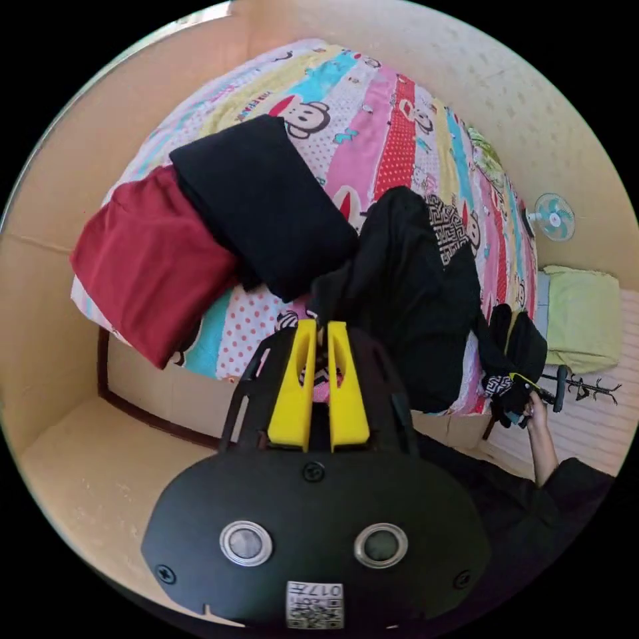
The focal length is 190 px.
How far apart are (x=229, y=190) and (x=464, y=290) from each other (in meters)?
0.667

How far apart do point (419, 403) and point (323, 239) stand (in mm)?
494

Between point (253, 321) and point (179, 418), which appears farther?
point (179, 418)

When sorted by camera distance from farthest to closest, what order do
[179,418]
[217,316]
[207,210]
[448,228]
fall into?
1. [179,418]
2. [448,228]
3. [217,316]
4. [207,210]

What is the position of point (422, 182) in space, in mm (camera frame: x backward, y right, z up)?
(-436, 313, 453)

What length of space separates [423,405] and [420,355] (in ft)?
0.547

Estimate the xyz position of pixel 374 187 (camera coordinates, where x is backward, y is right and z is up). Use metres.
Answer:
(-0.391, 0.132, 0.353)

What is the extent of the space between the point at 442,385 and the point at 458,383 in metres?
0.095

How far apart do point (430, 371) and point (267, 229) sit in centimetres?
51.7

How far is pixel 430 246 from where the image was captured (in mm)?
424

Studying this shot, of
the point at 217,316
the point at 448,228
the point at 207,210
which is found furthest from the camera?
the point at 448,228

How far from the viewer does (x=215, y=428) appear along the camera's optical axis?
39.27 inches

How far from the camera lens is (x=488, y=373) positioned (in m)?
0.571

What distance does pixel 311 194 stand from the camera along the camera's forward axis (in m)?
0.277

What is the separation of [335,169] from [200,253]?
14.23 inches

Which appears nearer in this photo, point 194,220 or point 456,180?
point 194,220

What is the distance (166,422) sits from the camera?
2.914 feet

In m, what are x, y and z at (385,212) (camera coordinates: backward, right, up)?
(-0.357, 0.138, 0.250)

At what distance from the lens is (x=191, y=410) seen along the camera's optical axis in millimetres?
944

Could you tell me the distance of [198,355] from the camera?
0.304 meters

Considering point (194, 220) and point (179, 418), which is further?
point (179, 418)

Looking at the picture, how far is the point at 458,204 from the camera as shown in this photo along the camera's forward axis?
50.1cm

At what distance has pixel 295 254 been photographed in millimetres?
272
